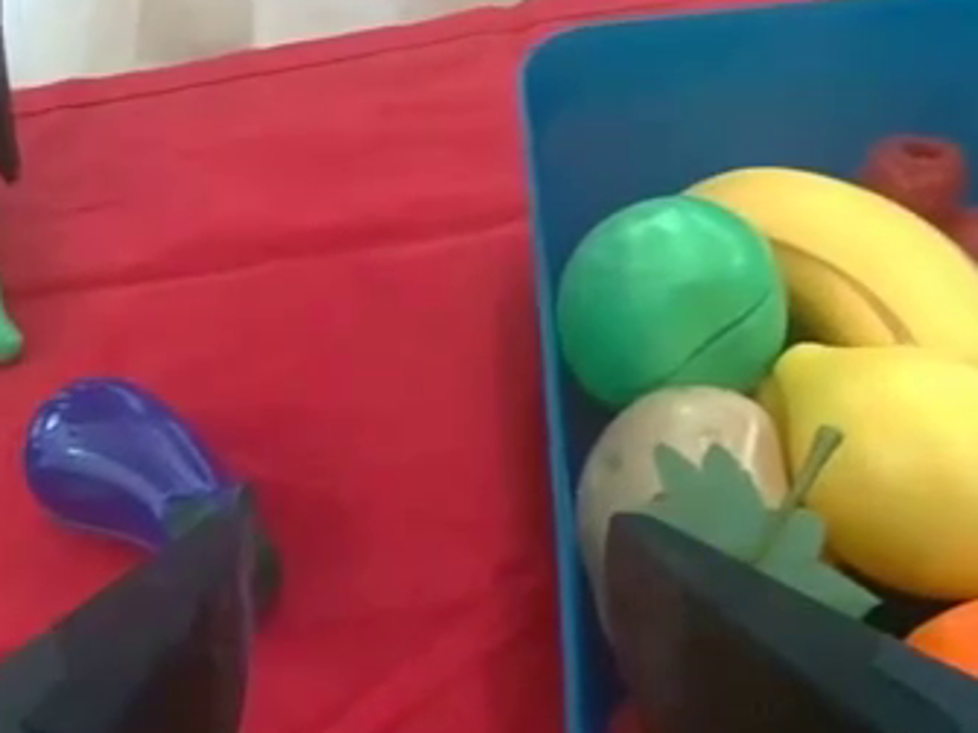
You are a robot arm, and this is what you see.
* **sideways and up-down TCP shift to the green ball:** right: 57 mm, then up: 8 mm
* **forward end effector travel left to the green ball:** 95 mm
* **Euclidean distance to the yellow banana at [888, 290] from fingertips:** 144 mm
